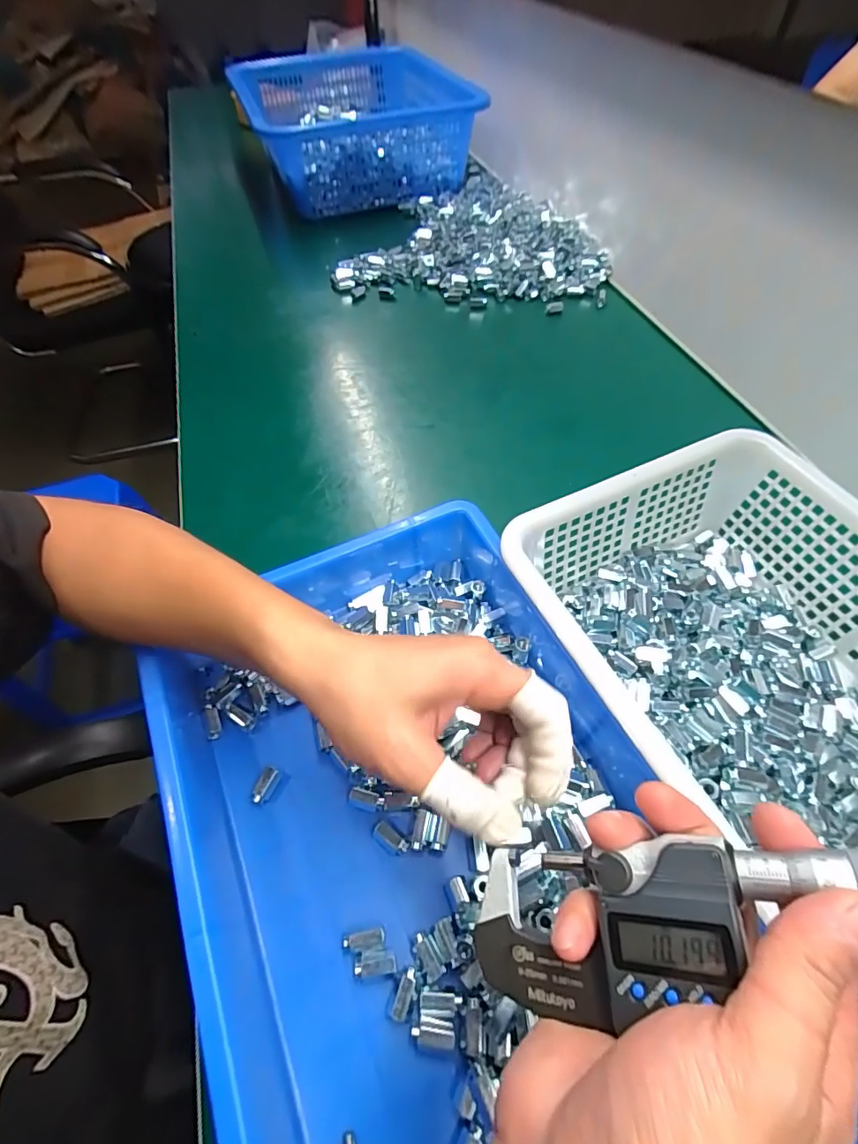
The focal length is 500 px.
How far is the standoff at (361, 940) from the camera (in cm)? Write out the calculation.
Opposite edges: (342, 945), (385, 935)
Real size ≈ 2.3 cm
Apparent size = √((385 - 342)² + (945 - 935)²) = 44 px
Depth = focal length × real size / apparent size = 500 × 2.3 / 44 = 26.1 cm
